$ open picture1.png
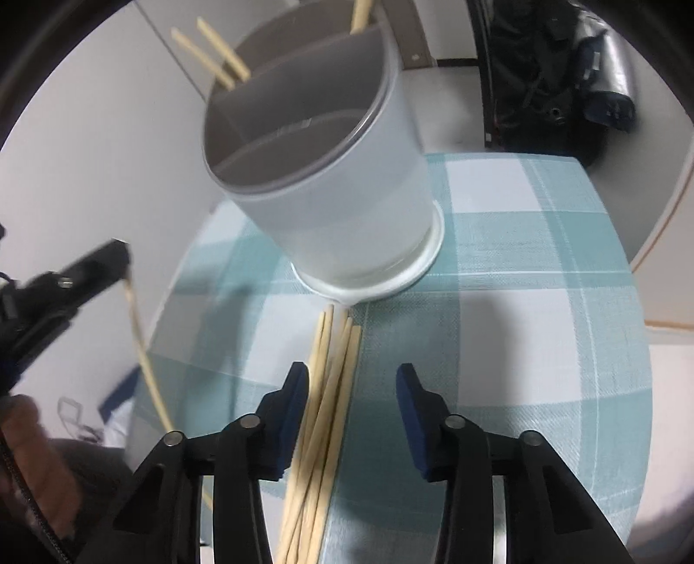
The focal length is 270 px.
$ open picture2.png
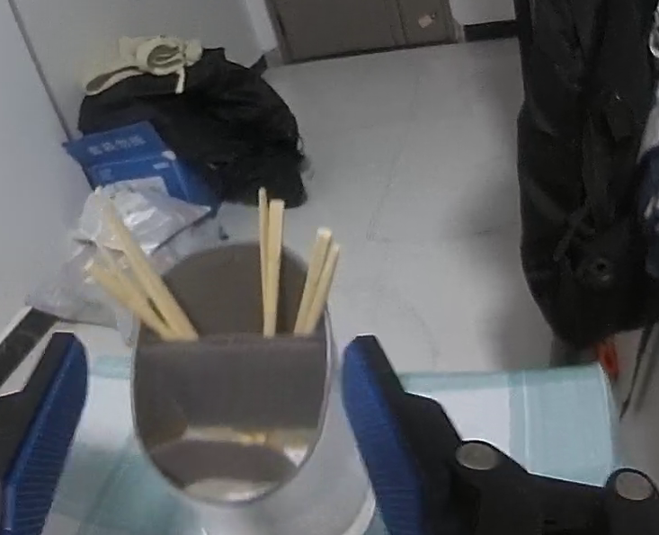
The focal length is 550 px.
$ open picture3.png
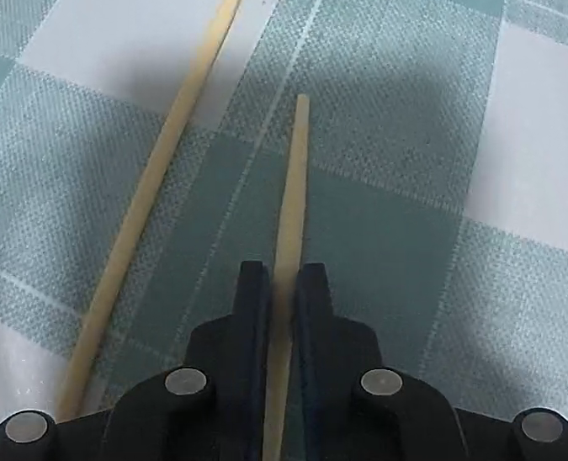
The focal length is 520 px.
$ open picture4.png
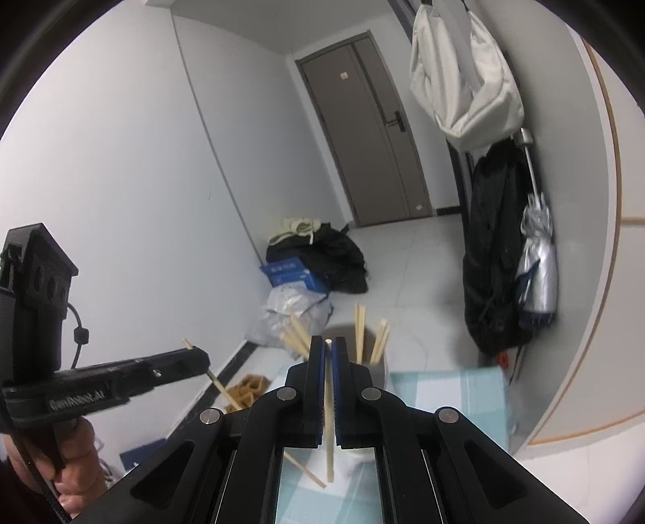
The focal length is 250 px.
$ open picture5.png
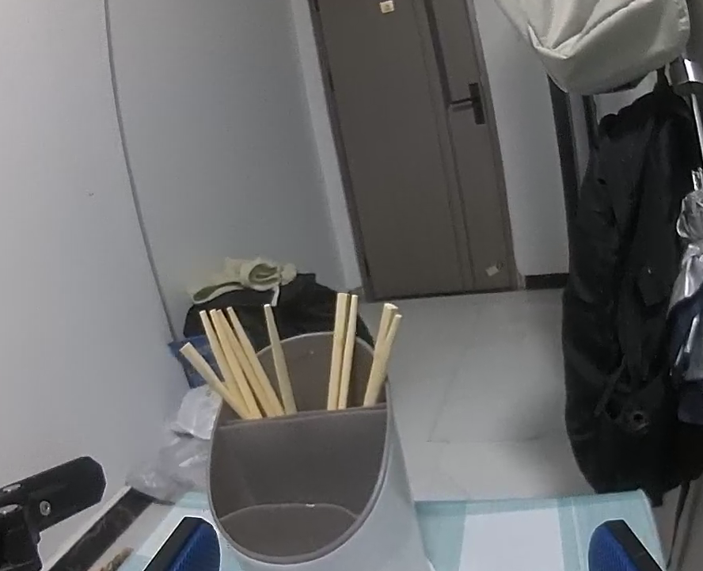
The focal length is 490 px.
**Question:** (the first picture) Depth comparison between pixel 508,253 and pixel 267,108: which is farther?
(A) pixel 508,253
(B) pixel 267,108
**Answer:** A

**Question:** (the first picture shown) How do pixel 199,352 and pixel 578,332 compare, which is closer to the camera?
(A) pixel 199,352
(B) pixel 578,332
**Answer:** B

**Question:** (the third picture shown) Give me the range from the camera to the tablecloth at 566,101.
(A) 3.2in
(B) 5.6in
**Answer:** B

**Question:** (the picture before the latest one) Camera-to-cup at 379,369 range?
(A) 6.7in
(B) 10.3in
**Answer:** B

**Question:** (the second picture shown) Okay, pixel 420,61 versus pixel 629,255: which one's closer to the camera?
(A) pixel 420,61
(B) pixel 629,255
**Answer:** B

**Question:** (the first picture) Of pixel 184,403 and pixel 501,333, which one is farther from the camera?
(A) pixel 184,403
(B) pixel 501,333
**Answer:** A

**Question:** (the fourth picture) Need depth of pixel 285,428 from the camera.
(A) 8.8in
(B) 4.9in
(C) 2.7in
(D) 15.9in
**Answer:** C

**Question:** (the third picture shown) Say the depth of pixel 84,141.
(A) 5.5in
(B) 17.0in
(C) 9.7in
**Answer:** A

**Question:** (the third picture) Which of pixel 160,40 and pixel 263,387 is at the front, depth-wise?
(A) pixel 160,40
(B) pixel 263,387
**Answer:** B

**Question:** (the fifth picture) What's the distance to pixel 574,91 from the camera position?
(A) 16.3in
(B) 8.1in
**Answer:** A

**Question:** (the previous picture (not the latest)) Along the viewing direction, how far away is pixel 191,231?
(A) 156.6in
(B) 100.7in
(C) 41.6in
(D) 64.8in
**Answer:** C

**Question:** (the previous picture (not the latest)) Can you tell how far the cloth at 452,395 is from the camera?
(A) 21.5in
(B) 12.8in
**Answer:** B

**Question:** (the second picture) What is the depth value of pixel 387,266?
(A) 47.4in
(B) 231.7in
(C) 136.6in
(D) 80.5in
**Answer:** A

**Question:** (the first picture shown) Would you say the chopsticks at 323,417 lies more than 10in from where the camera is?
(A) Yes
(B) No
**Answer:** B

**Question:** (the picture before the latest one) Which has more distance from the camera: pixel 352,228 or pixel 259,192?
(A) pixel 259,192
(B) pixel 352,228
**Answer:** B

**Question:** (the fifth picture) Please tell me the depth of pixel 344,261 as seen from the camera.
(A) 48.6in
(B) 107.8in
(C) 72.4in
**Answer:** B

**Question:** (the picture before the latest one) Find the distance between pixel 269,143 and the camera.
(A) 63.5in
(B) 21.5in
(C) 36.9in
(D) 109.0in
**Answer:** A

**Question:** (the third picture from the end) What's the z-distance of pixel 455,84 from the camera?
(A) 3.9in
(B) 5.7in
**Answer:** B

